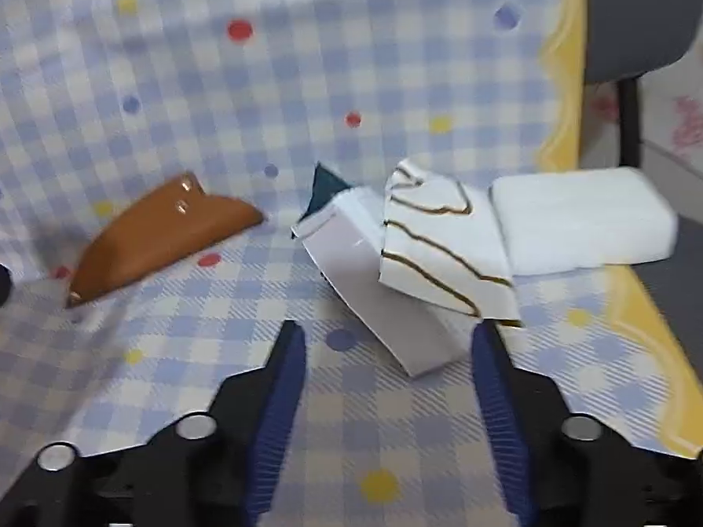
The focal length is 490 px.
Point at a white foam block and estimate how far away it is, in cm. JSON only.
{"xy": [561, 219], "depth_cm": 26.6}
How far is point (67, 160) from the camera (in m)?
0.28
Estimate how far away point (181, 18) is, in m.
0.25
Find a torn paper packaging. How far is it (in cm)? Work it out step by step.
Location: (342, 236)
Endpoints: (326, 203), (448, 363)
Size in pixels = √((448 - 326)² + (363 - 203)²) = 201 px
Actual size ≈ 10.0 cm
Distance from the camera = focal length · actual size / size in pixels = 490 · 10.0 / 201 = 24.4 cm
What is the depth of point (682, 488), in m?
0.06
